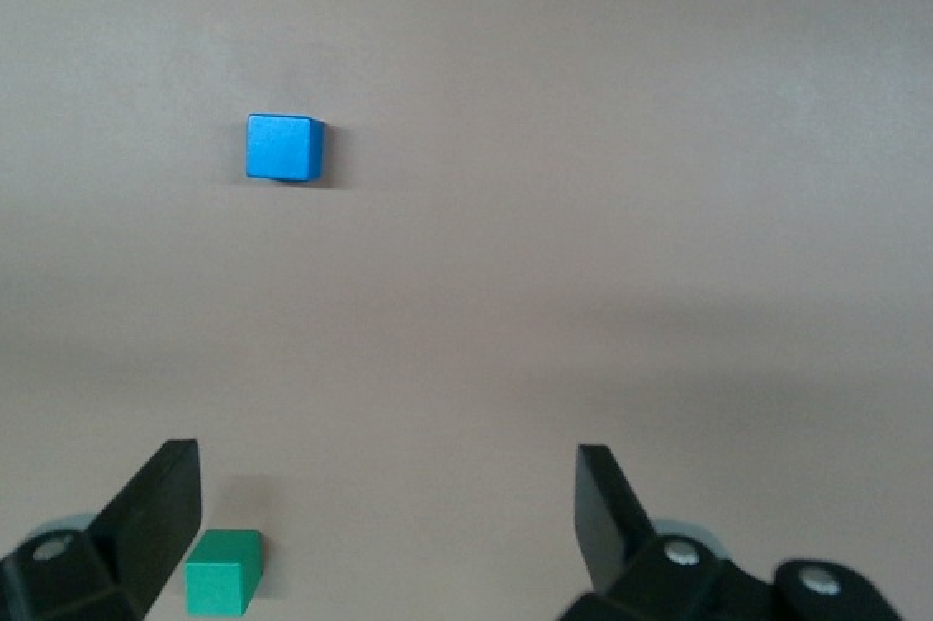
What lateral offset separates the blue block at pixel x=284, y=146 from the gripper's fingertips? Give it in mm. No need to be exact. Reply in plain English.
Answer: Measured sideways from the fingers, the position of the blue block at pixel x=284, y=146 is 103 mm to the left.
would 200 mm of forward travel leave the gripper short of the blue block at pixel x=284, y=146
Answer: Yes
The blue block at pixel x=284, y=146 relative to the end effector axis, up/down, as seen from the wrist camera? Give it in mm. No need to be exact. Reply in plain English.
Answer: The TCP, moving up or down in the tool frame to center on the blue block at pixel x=284, y=146, needs to go 83 mm up.
